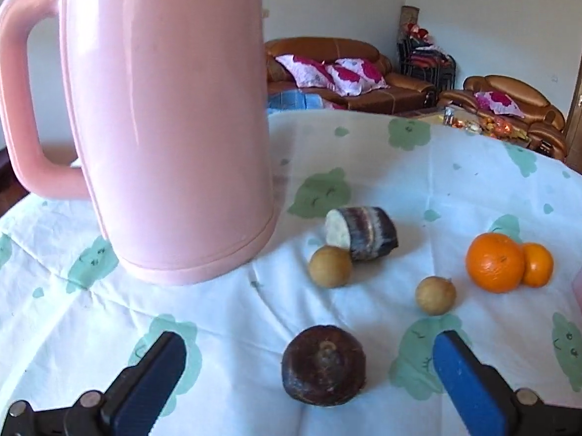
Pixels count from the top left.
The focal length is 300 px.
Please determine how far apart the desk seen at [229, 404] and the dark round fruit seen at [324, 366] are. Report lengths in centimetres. approx 5.1 centimetres
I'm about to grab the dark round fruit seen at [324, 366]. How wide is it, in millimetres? About 39 millimetres, judging by the image.
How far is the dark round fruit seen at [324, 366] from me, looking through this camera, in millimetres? Looks like 128 millimetres.
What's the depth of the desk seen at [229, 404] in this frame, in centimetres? The depth is 12.9 centimetres.
